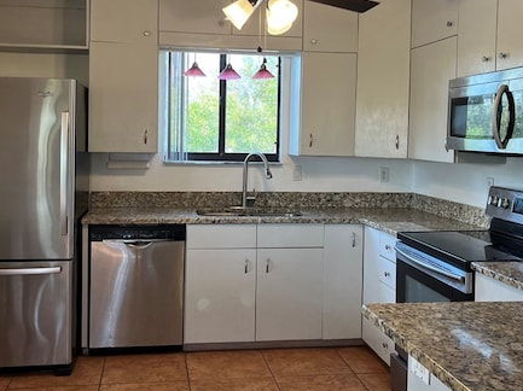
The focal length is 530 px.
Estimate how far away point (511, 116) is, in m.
2.414
